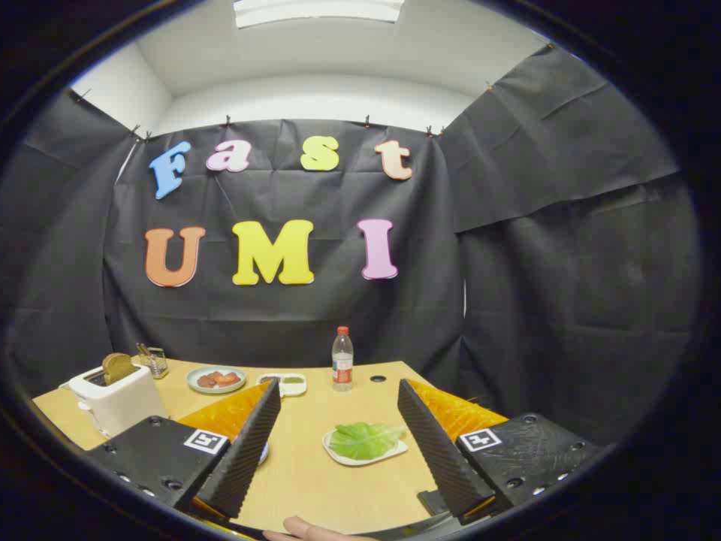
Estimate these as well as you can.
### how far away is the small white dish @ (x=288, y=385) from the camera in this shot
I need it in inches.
Roughly 26.1 inches.

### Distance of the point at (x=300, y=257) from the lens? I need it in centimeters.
About 103.3 centimeters.

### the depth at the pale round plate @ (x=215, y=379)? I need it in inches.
Roughly 23.7 inches from the viewpoint.

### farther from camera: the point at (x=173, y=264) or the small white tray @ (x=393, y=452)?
The point at (x=173, y=264) is more distant.

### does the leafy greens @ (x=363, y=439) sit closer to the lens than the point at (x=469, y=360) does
Yes.

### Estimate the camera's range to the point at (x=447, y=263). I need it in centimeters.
109.1 centimeters, roughly.

